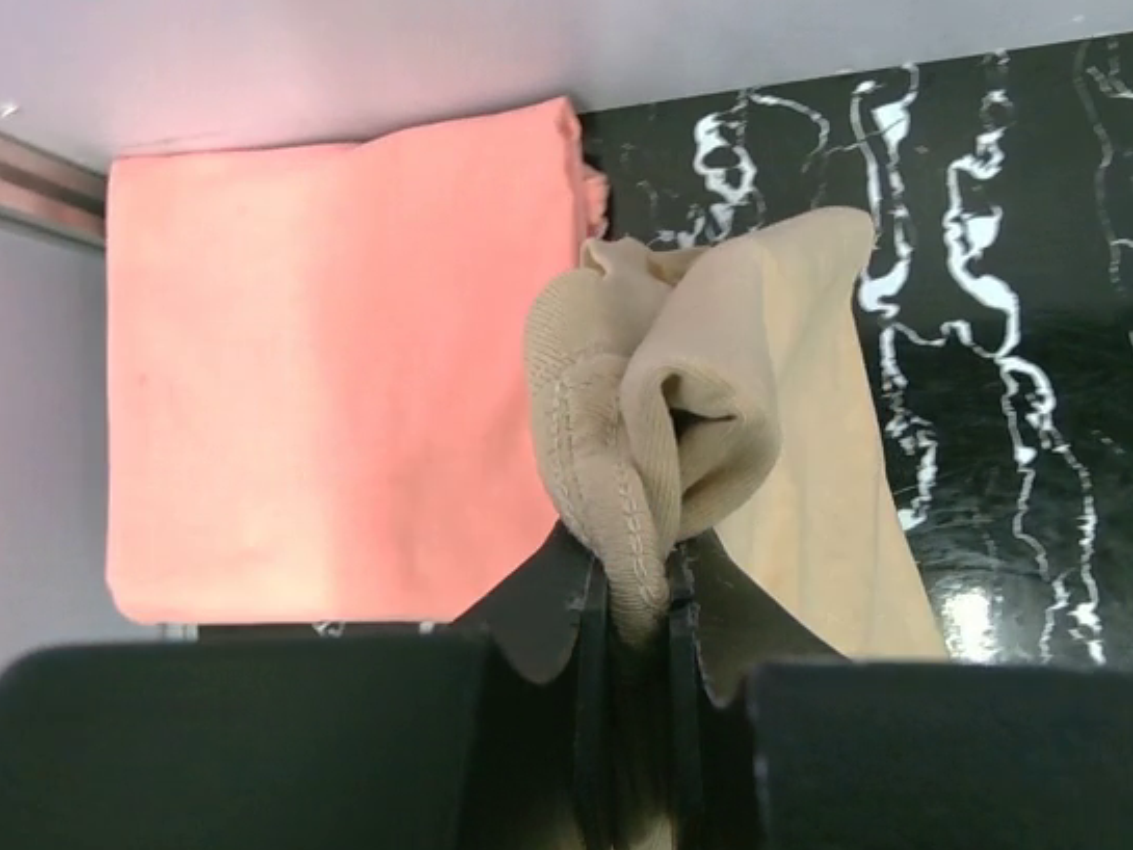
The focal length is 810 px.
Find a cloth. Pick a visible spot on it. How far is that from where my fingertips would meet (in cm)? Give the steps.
Where the fingertips would meet: pixel (645, 509), depth ≈ 14.9 cm
Cloth: pixel (323, 449), depth ≈ 35.3 cm
Ahead = object depth - fingertip depth = 35.3 - 14.9 = 20.4 cm
Right of the fingertips ≈ -14.3 cm
Down from the fingertips ≈ 0.1 cm
Total distance = √(ahead² + right² + down²) = √(20.4² + (-14.3)² + 0.1²) = 24.9 cm
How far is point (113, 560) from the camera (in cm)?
35.4
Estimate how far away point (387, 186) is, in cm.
35.6
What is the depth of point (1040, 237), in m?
0.342
